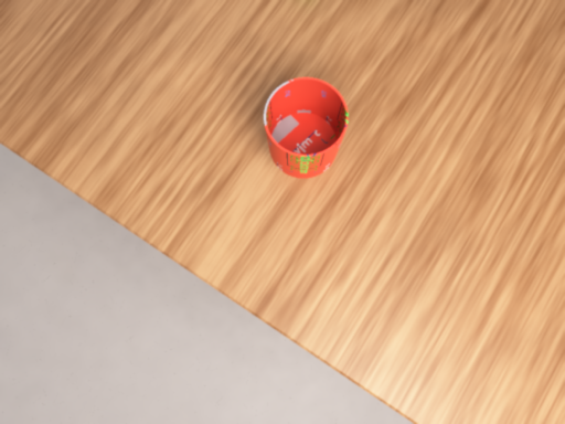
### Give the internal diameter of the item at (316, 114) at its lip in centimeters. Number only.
5.6

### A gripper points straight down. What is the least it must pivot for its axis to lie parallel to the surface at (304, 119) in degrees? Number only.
90

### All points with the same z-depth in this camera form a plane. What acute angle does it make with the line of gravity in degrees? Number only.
78

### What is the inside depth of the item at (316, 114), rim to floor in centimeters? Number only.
5.4

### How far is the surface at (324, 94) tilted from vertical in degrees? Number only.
1

